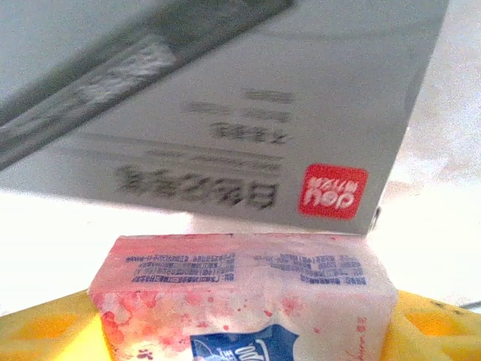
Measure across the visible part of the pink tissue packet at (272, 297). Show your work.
Physical span ≈ 7.1 cm
Endpoints: (89, 297), (396, 297)
Span in pixels = 396 − 89 = 307 px
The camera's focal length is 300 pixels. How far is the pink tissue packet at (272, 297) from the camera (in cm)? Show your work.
Distance from the camera = focal length × physical span ÷ span in pixels = 300 × 7.1 ÷ 307 = 6.9 cm
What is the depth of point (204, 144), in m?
0.079
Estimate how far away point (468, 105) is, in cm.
10.1
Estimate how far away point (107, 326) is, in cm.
7.2
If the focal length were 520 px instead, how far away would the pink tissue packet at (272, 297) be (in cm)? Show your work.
Distance from the camera = focal length × physical span ÷ span in pixels = 520 × 7.1 ÷ 307 = 12.0 cm
